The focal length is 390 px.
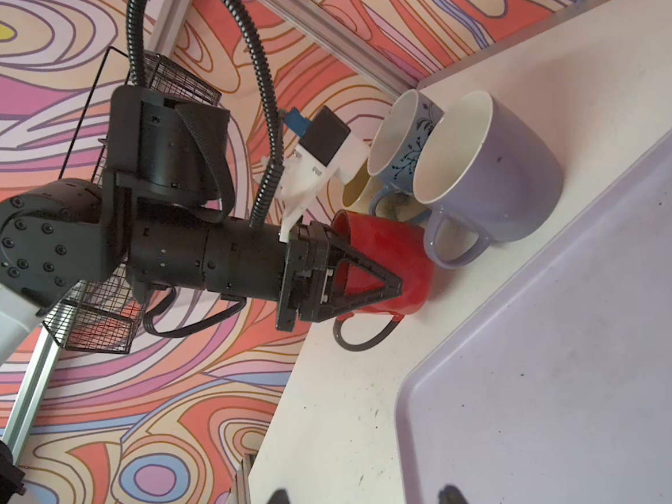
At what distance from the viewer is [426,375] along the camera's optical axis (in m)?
0.348

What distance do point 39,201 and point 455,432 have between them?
0.323 metres

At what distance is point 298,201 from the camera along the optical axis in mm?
289

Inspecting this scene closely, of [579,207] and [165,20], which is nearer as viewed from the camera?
[579,207]

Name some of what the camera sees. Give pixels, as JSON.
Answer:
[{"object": "blue flowered mug", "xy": [401, 147]}]

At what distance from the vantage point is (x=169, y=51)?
0.616m

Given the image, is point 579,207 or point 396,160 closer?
point 579,207

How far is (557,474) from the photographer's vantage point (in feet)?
0.685

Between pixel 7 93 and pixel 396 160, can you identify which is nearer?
pixel 396 160

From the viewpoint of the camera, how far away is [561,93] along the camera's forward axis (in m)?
0.340

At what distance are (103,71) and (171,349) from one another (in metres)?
0.419

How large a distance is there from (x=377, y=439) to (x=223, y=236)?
24.7cm

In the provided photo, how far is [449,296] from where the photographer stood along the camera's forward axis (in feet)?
1.214

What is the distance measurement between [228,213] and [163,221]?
0.043m

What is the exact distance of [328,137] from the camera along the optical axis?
0.932ft

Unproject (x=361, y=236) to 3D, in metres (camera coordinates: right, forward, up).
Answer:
(0.022, 0.334, 0.011)

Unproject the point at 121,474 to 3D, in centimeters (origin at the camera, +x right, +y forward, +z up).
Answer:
(-38.7, 69.2, -37.9)

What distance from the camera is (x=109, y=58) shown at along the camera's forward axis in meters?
0.609
